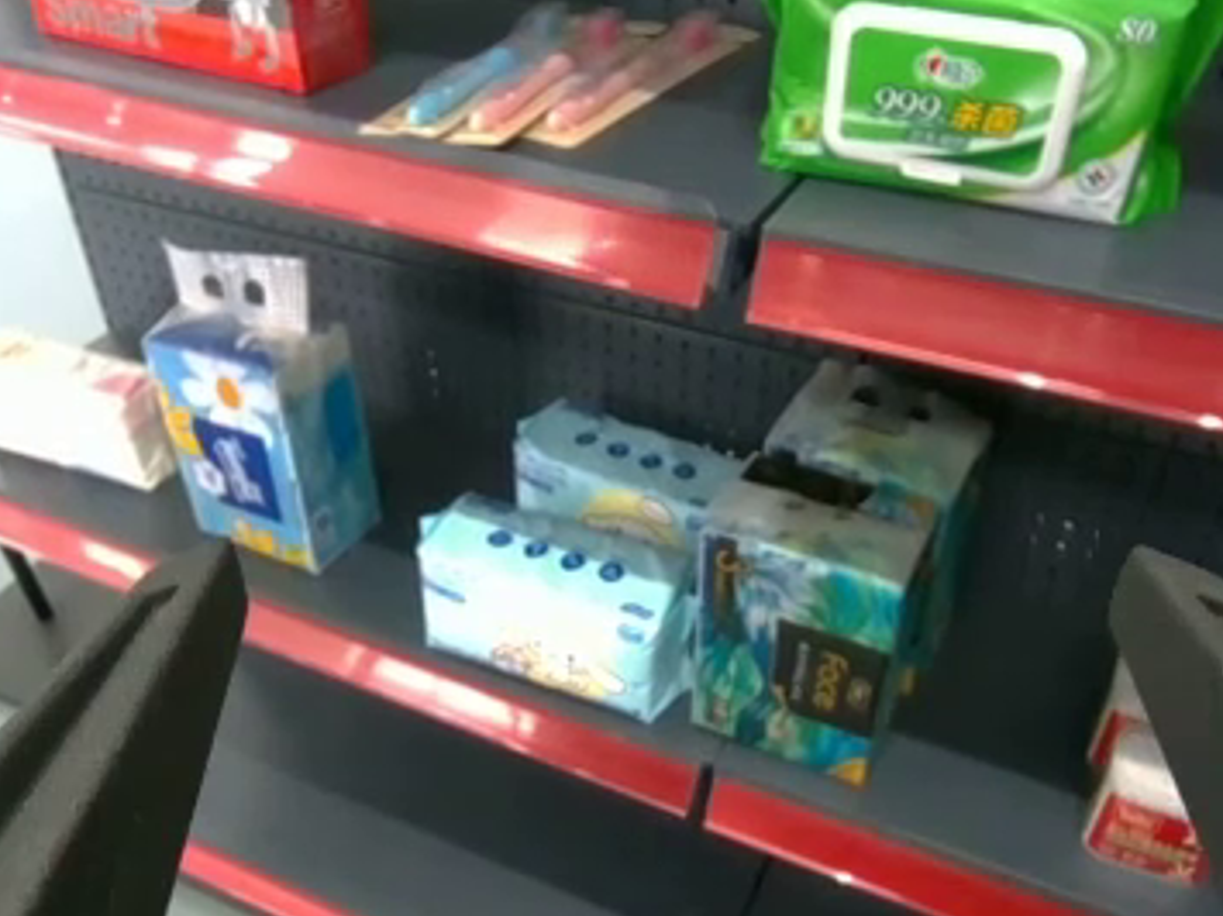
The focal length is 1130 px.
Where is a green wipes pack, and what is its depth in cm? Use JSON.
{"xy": [966, 98], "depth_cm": 51.9}
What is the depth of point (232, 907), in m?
1.242
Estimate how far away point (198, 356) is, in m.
0.838
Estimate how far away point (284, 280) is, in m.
0.827
